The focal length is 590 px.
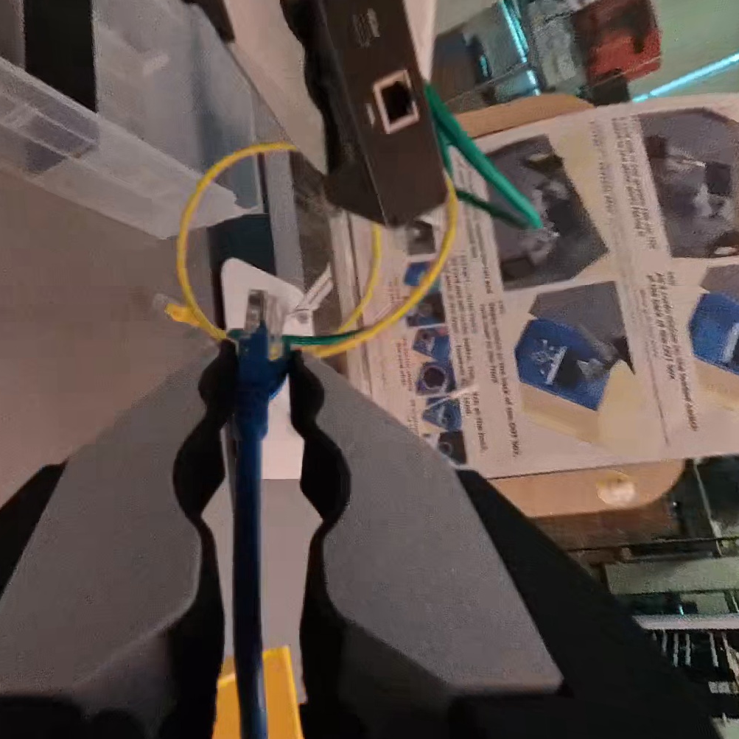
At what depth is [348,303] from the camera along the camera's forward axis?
0.494 m

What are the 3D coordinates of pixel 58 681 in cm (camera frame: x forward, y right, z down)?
(5.8, -3.4, 3.4)

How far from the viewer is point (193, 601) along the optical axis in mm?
69

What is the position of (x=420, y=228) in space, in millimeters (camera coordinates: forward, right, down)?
(515, 34, -115)

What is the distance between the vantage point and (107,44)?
1.645ft

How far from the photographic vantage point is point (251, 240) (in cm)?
64.3

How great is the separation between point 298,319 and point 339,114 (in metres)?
0.452

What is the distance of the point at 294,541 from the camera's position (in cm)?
58.4

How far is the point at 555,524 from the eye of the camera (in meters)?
2.717

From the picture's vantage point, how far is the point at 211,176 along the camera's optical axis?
1.353 ft

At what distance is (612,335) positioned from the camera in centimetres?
48.3

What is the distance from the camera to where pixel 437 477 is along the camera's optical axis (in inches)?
3.78

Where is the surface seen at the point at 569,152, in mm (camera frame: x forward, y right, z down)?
(517, 149, -170)
